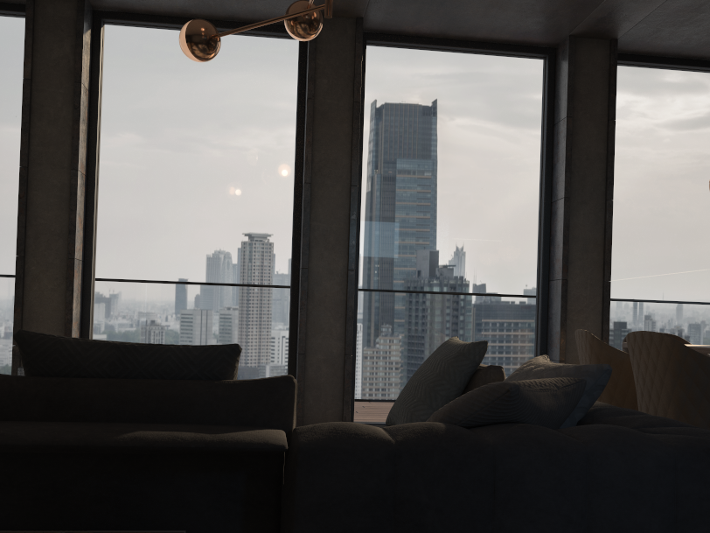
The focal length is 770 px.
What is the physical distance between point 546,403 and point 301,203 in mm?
3983

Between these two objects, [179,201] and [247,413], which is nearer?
[247,413]

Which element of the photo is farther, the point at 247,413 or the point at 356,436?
the point at 247,413

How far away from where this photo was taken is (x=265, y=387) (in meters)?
1.82

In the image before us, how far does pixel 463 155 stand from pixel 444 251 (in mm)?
751

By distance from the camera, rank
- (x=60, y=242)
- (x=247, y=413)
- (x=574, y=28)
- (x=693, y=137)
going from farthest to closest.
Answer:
(x=693, y=137)
(x=574, y=28)
(x=60, y=242)
(x=247, y=413)

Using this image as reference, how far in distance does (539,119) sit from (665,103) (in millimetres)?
1048

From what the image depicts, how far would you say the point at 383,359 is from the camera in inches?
227

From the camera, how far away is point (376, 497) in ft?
5.17

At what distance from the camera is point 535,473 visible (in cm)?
162

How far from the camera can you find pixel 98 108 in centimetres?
562

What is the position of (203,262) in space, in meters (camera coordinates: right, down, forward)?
(-1.11, -0.02, 5.66)

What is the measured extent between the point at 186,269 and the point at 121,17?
1858mm

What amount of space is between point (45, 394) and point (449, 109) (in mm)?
4690

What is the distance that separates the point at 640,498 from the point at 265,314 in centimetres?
426

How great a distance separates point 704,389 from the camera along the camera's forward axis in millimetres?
3072

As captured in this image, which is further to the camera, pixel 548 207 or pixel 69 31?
pixel 548 207

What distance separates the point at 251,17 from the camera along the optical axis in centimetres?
570

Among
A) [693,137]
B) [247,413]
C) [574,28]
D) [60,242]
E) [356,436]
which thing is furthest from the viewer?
[693,137]

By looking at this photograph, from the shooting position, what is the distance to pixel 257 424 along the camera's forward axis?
179 centimetres

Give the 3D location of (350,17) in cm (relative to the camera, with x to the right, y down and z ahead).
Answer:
(-3, -177, 563)

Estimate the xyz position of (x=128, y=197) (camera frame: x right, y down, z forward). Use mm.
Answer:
(-1637, -494, 5637)

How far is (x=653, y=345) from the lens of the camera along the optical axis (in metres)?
3.20
